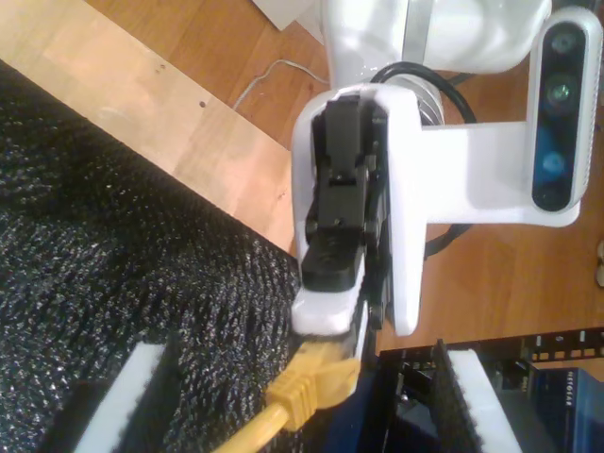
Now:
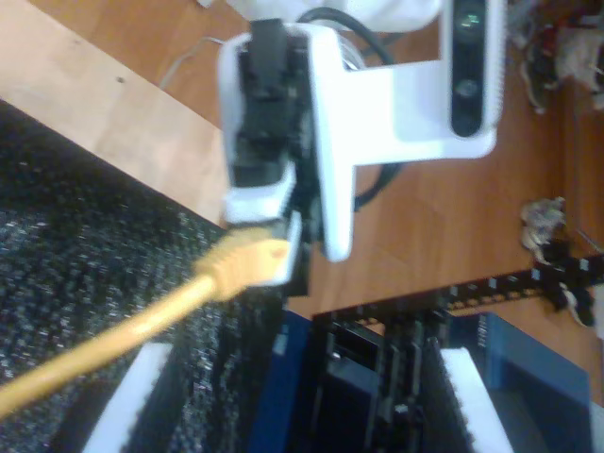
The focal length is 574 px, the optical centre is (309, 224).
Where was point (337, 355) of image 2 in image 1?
[406, 397]
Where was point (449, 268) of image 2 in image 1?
[518, 303]
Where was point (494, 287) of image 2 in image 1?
[583, 340]
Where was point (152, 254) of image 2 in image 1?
[226, 281]
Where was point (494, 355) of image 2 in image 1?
[581, 415]
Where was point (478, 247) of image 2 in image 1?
[549, 282]
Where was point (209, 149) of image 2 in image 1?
[285, 175]
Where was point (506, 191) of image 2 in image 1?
[582, 224]
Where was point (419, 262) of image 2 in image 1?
[486, 295]
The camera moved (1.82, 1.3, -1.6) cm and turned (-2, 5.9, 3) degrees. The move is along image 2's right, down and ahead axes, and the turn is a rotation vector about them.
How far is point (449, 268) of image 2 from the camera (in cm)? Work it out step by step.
Same point in image 1: (518, 303)
Lens distortion: small
Without the rotation = (518, 303) rotated by (2, -5.9, -3) degrees = (456, 271)
Parallax in x = 456 - 449 = 7 px, too small to triangulate
Depth by eye ≈ 259.0 cm
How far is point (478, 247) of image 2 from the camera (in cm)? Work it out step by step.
Same point in image 1: (549, 282)
Lens distortion: small
Without the rotation = (549, 282) rotated by (2, -5.9, -3) degrees = (484, 249)
Parallax in x = 484 - 478 = 6 px, too small to triangulate
Depth by eye ≈ 279.7 cm
